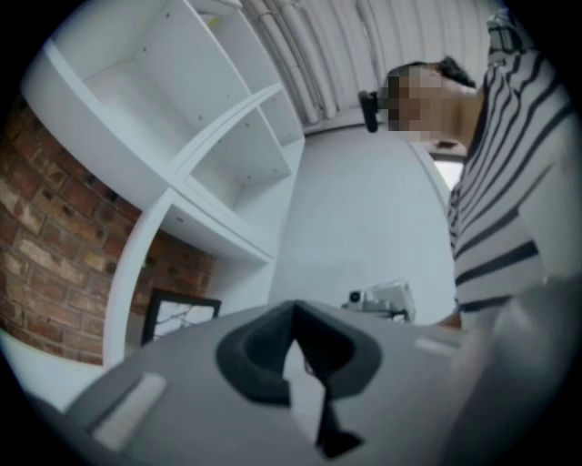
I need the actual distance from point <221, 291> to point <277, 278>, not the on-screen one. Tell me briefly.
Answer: The distance of point <221, 291> from point <277, 278> is about 38.8 centimetres.
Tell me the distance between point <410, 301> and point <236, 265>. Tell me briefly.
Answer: The 3D distance between point <410, 301> and point <236, 265> comes to 40.9 centimetres.
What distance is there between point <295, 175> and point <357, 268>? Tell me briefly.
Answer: From point <295, 175> to point <357, 268> it is 50.1 centimetres.
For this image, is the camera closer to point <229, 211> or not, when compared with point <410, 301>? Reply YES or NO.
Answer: NO.
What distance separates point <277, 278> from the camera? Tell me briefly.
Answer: The picture puts point <277, 278> at a depth of 72.1 centimetres.
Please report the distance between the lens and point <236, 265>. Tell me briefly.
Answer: Looking through the camera, point <236, 265> is about 39.0 centimetres away.
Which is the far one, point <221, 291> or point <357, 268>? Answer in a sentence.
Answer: Looking at point <221, 291> and point <357, 268>, the one further back is point <357, 268>.
